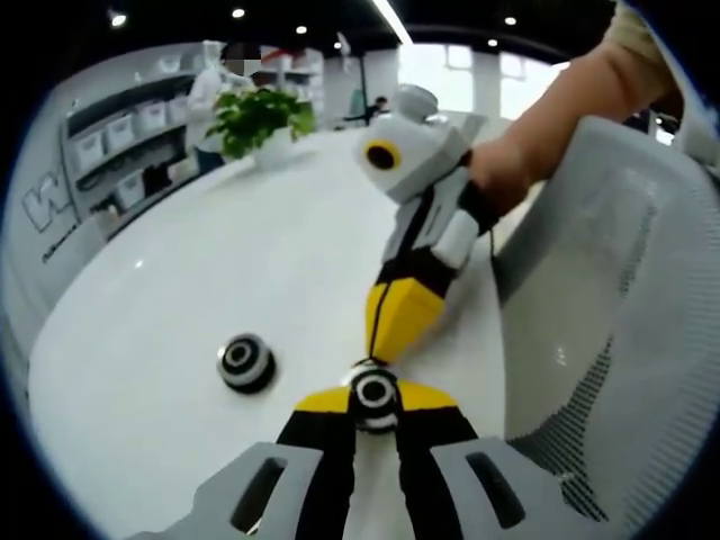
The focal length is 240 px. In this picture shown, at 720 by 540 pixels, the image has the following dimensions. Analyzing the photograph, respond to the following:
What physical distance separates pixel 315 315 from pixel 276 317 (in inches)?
1.42

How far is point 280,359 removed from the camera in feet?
0.532

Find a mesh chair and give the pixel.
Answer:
(606,326)

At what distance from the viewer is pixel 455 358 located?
0.500 feet

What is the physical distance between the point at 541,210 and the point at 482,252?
0.274 ft

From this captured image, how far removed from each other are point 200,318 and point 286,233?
163 millimetres

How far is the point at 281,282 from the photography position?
9.01 inches

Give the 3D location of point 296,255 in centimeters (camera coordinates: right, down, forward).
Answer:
(-8.2, -2.4, 26.4)

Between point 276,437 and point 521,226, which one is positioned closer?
point 276,437

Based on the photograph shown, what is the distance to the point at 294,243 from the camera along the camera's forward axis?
0.286 metres

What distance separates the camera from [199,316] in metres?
0.200

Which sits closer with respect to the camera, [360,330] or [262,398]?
[262,398]

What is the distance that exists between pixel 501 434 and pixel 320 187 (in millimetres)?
471

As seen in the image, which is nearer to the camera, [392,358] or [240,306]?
[392,358]

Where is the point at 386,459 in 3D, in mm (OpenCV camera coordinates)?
(10, 102, 105)

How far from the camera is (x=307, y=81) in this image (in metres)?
2.947

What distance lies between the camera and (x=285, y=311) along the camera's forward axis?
0.199 meters

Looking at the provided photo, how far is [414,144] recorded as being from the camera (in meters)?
0.141
